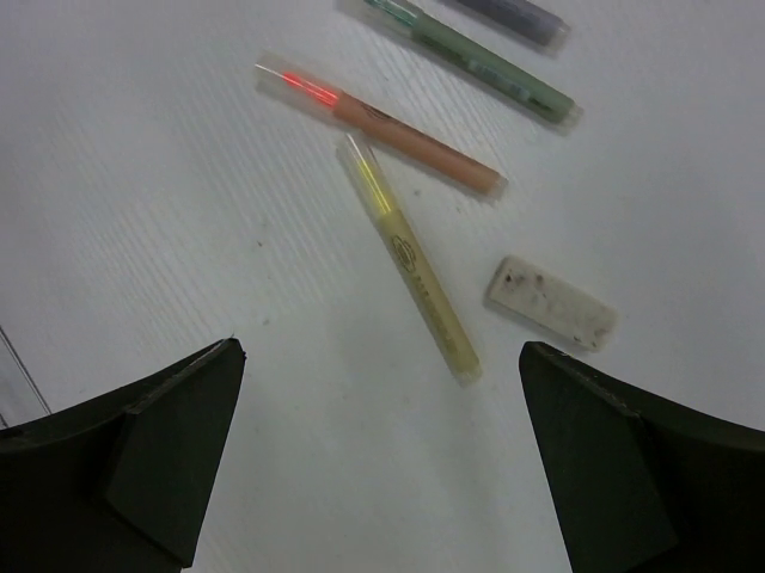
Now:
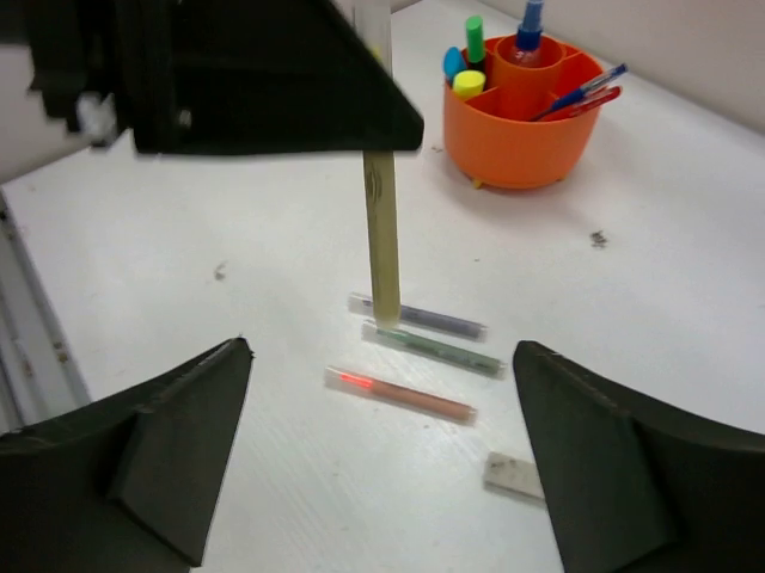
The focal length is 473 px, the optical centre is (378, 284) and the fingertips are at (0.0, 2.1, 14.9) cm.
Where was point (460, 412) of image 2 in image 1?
[480, 180]
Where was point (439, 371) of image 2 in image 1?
[461, 99]
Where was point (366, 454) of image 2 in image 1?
[309, 217]
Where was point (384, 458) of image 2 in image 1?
[337, 230]
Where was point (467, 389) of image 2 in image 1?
[503, 142]
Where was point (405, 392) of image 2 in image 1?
[394, 127]
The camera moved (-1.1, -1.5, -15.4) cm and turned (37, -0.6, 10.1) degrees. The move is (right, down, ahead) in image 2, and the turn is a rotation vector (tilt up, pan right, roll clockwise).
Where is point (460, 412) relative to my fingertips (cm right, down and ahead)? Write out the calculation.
In image 1: (480, 180)
Lens distortion: small
Corrected for the turn = (480, 180) rotated by (-37, 0.6, -10.1) degrees = (500, 480)
Disparity in y = 480 - 412 = 68 px
Pixels from centre = 480 - 284 = 196 px
Depth = (focal length * move down - pixels from centre * move ahead) / disparity = (473 * (-1.5) - 196 * (-15.4)) / 68 = (-709.5 - (-3018.4)) / 68 = 2308.9 / 68 = 34.0 cm
Right of the camera = (x - centre x) * depth / focal length = (460 - 378) * 34.0 / 473 = 5.9 cm
Down from the camera = (y - centre y) * depth / focal length = (412 - 284) * 34.0 / 473 = 9.2 cm
Offset = (right, down, depth) - fingertips = (5.9, 9.2, 34.0) - (0.0, 2.1, 14.9) = (5.9, 7.1, 19.1) cm
Between the fingers? no
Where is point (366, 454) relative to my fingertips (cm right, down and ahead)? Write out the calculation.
In image 1: (309, 217)
Lens distortion: small
Corrected for the turn = (309, 217) rotated by (-37, 0.6, -10.1) degrees = (323, 559)
Disparity in y = 559 - 454 = 105 px
Pixels from centre = 559 - 284 = 275 px
Depth = (focal length * move down - pixels from centre * move ahead) / disparity = (473 * (-1.5) - 275 * (-15.4)) / 105 = (-709.5 - (-4235)) / 105 = 3525.5 / 105 = 33.6 cm
Right of the camera = (x - centre x) * depth / focal length = (366 - 378) * 33.6 / 473 = -0.9 cm
Down from the camera = (y - centre y) * depth / focal length = (454 - 284) * 33.6 / 473 = 12.1 cm
Offset = (right, down, depth) - fingertips = (-0.9, 12.1, 33.6) - (0.0, 2.1, 14.9) = (-0.9, 10.0, 18.7) cm
Between the fingers? no
